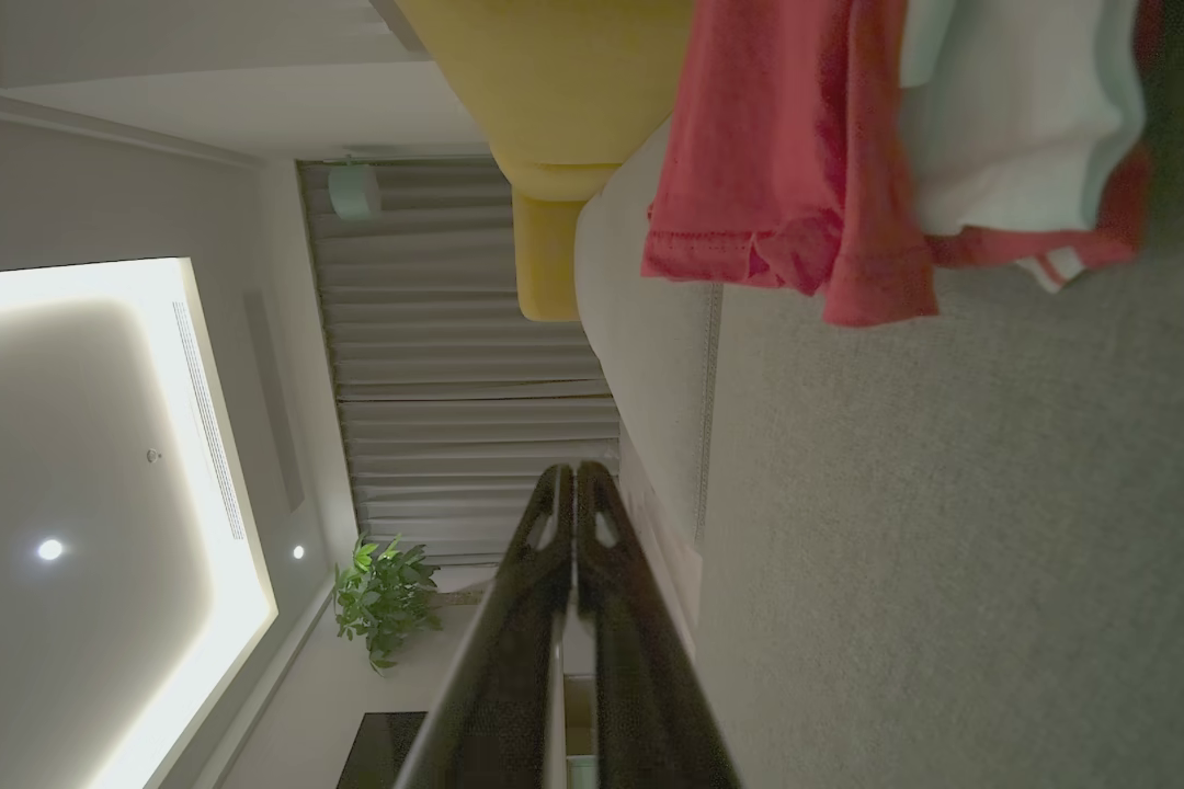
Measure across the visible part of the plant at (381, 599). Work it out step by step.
Physical size ~ 73.9 cm
Opposite edges: (339, 633), (427, 564)
Size in pixels = sqrt((427 - 339)**2 + (633 - 564)**2) = 112 px
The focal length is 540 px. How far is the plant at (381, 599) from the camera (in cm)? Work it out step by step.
Distance from the camera = focal length * physical size / size in pixels = 540 * 73.9 / 112 = 356.3 cm
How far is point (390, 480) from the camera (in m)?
3.981
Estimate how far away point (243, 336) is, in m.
3.140
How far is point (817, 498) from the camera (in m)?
0.228
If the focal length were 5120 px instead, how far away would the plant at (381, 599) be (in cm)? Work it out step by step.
Distance from the camera = focal length * physical size / size in pixels = 5120 * 73.9 / 112 = 3378.3 cm
